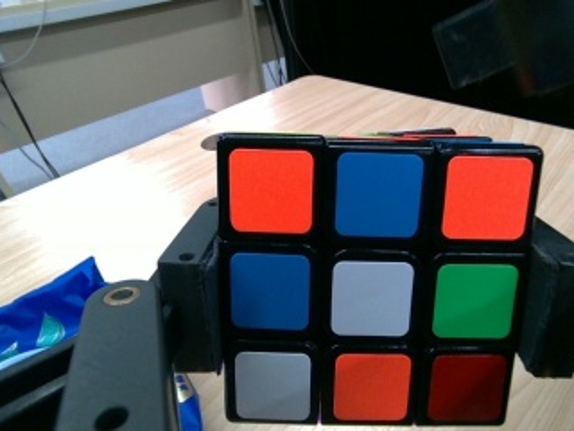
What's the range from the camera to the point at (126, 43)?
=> 1.489 m
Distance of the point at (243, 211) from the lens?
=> 0.079 m
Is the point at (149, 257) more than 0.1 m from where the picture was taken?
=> yes
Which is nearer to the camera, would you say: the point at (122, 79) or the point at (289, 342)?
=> the point at (289, 342)
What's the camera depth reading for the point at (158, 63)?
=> 1.602 m
